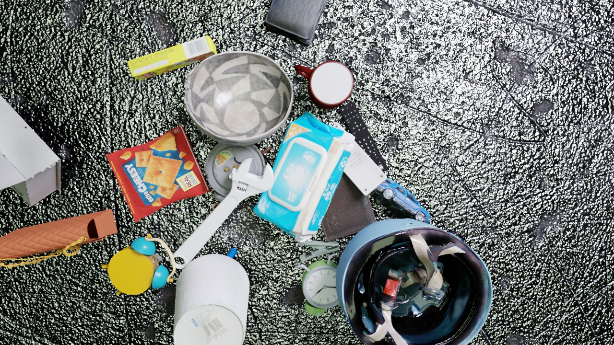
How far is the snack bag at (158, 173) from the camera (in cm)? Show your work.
Endpoints: (120, 188), (195, 157)
Real size ≈ 14.5 cm
Apparent size = √((195 − 120)² + (188 − 157)²) = 81 px
Focal length ≈ 440 px
Depth = focal length × real size / apparent size = 440 × 14.5 / 81 = 78.8 cm
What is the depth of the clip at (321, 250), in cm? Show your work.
Endpoints: (299, 256), (339, 243)
Real size ≈ 7.6 cm
Apparent size = √((339 − 299)² + (256 − 243)²) = 42 px
Depth = focal length × real size / apparent size = 440 × 7.6 / 42 = 79.6 cm
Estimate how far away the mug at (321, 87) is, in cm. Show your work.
Endpoints: (296, 72), (351, 72)
Real size ≈ 9.3 cm
Apparent size = 351 − 296 = 55 px
Depth = focal length × real size / apparent size = 440 × 9.3 / 55 = 74.4 cm
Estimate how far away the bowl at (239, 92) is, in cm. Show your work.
Endpoints: (184, 98), (292, 98)
Real size ≈ 18.4 cm
Apparent size = 292 − 184 = 108 px
Depth = focal length × real size / apparent size = 440 × 18.4 / 108 = 75.0 cm
